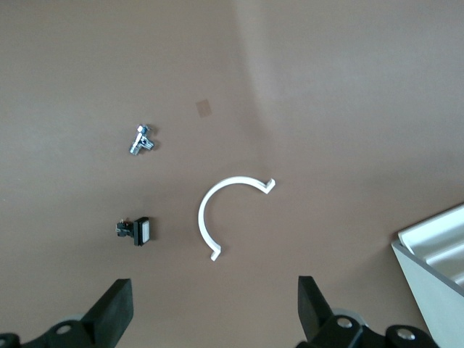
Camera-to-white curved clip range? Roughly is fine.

544mm

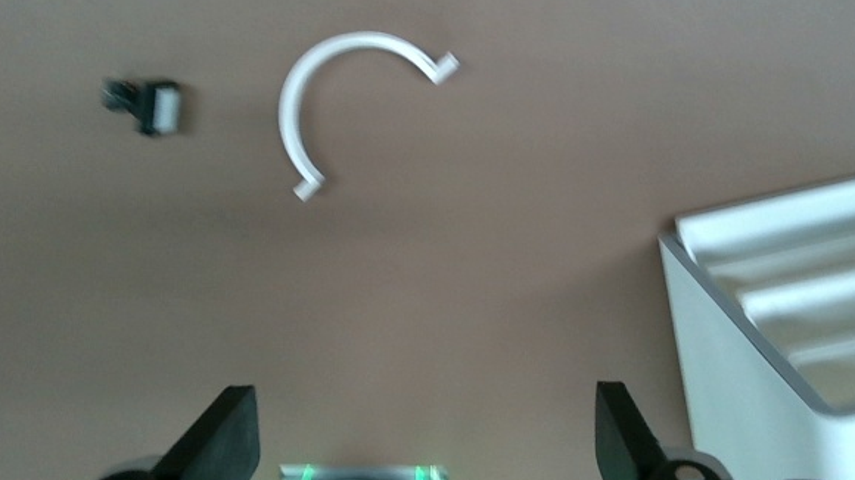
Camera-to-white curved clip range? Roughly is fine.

519mm

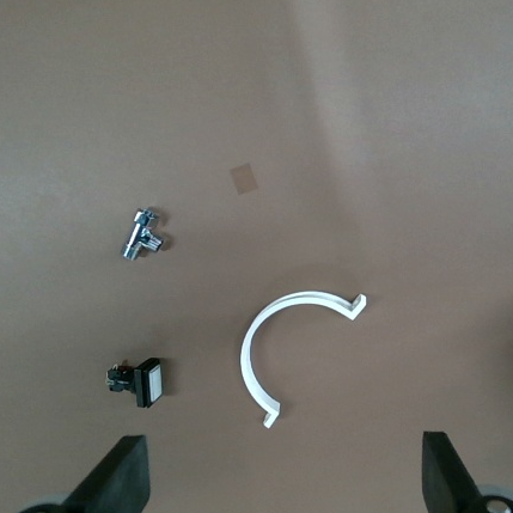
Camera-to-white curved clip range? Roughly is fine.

533mm

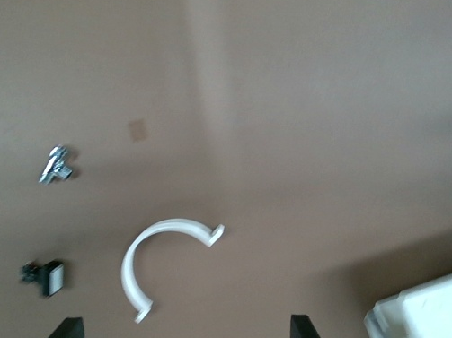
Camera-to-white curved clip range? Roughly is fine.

529mm

